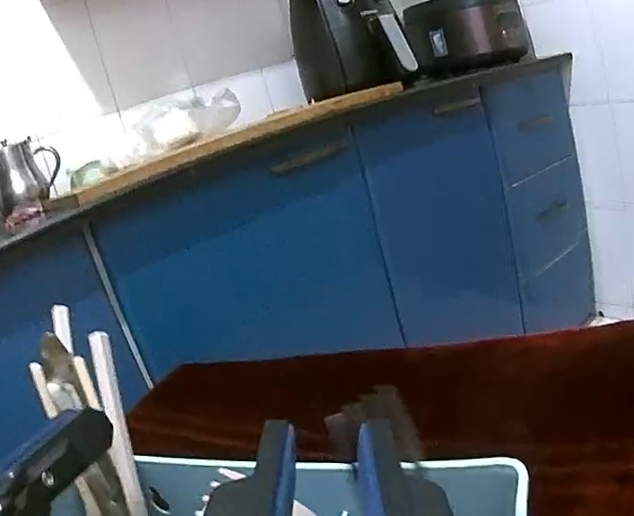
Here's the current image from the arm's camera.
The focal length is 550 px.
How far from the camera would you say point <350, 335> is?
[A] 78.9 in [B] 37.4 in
[B]
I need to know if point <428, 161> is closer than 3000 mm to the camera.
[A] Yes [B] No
[A]
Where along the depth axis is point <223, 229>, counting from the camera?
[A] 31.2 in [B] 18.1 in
[A]
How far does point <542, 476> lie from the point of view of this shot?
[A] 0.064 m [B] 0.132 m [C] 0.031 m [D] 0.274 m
[D]
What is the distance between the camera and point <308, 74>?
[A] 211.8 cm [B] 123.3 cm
[B]
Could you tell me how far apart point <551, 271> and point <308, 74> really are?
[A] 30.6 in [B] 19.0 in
[A]
